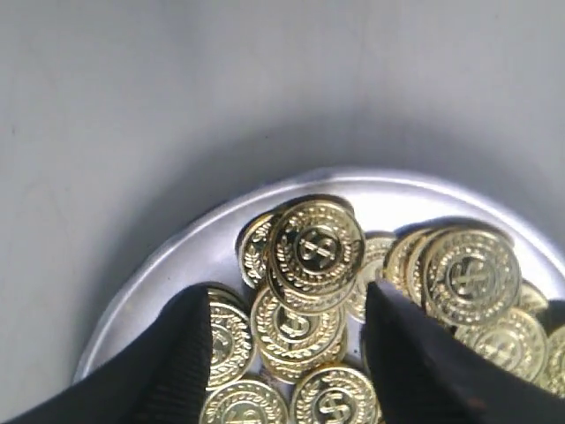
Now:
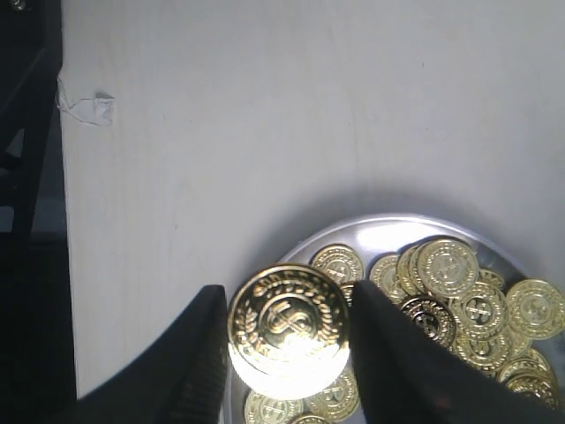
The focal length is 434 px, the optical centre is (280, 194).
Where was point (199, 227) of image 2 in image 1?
[50, 135]
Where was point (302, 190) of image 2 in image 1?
[252, 97]
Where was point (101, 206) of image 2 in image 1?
out of view
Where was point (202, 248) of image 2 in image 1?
[54, 174]
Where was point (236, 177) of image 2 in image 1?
[130, 51]
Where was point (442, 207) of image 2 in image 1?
[487, 167]
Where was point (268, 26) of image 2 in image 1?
out of view
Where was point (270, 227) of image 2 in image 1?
[184, 156]
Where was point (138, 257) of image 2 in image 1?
out of view
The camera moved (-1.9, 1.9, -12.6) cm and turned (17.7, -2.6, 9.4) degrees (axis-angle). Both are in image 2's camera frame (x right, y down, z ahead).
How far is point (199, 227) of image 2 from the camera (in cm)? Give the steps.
Same point in image 1: (50, 135)
Lens distortion: small
Without the rotation = (50, 135) rotated by (-17.7, 2.6, -9.4) degrees = (75, 306)
Parallax in x = 75 - 199 = -124 px
Pixels from centre = 75 - 280 = -205 px
Depth = (focal length × move right - pixels from centre × move ahead) / parallax = (434 × (-1.9) - (-205) × (-12.6)) / (-124) = (-824.6 - 2583) / (-124) = -3407.6 / (-124) = 27.5 cm
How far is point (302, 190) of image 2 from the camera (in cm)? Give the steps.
Same point in image 1: (252, 97)
Lens distortion: small
Without the rotation = (252, 97) rotated by (-17.7, 2.6, -9.4) degrees = (268, 236)
Parallax in y = 236 - 190 = 46 px
Pixels from centre = 236 - 194 = 42 px
Depth = (focal length × move down - pixels from centre × move ahead) / parallax = (434 × 1.9 - 42 × (-12.6)) / 46 = (824.6 - (-529.2)) / 46 = 1353.8 / 46 = 29.4 cm
